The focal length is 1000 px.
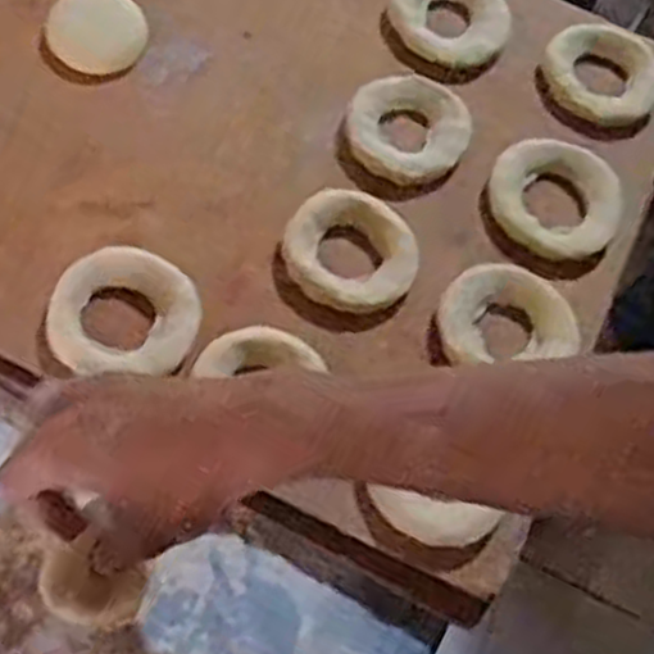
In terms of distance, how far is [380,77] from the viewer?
660mm

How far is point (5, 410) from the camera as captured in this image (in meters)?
0.52

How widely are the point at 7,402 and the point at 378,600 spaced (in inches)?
8.83

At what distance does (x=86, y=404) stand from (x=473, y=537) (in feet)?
0.68

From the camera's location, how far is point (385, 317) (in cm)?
56.6

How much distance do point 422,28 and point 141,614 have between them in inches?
16.22

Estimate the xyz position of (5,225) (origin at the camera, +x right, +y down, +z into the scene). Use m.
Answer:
(-0.185, -0.059, 0.557)

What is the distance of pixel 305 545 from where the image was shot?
514 mm

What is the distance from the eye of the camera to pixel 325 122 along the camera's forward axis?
2.087 feet

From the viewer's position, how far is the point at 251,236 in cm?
58.3

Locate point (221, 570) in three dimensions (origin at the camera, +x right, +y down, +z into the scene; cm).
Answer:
(-5.5, 12.6, 50.6)

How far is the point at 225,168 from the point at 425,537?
0.25 metres

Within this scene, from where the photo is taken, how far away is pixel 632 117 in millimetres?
673

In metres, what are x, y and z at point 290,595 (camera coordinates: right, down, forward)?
(-0.019, 0.138, 0.506)

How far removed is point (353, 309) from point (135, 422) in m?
0.18

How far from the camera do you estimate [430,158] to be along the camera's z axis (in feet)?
2.05

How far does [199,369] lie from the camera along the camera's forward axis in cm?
52.6
